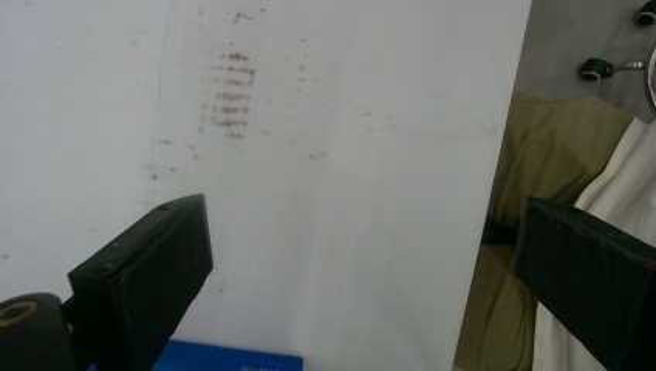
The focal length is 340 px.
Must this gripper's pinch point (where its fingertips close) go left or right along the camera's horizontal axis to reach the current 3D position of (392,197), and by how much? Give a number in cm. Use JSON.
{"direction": "right", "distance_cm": 4.7}

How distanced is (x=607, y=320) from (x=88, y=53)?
0.36m

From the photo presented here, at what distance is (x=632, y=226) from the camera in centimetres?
32.1

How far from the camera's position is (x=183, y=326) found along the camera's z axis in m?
0.30

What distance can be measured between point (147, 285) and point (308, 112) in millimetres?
238

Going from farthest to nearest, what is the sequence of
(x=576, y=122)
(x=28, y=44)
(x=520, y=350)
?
(x=520, y=350) > (x=576, y=122) > (x=28, y=44)

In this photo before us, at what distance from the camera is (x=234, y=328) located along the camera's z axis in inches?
11.79

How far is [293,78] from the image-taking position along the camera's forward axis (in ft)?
0.94

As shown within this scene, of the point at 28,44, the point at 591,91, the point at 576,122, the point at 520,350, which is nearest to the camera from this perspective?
the point at 28,44

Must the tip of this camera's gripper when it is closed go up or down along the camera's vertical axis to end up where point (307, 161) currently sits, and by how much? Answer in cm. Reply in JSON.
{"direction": "up", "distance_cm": 2.9}

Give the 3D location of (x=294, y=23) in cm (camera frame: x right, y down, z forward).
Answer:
(-2.9, -13.8, 28.3)

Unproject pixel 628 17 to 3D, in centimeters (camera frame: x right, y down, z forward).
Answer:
(86.5, -48.7, 96.3)

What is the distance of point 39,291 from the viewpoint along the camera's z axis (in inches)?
11.36

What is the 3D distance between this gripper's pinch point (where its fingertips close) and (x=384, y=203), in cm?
18.9

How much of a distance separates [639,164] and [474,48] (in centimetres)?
21.8

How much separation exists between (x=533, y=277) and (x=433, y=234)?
0.729 feet

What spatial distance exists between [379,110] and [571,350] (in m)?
0.32

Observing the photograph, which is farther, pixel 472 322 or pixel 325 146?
pixel 472 322

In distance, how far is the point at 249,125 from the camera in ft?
0.94

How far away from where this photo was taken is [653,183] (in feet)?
1.05

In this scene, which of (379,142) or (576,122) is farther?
(576,122)

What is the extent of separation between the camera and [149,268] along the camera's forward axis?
0.07 m

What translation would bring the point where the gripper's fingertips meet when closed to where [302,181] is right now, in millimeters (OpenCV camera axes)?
(-32, -12, 179)

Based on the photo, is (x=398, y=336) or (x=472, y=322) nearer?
(x=398, y=336)

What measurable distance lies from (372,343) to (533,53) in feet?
3.27

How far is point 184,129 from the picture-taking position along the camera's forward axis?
28.6 centimetres

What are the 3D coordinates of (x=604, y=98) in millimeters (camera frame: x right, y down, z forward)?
(806, -259, 973)
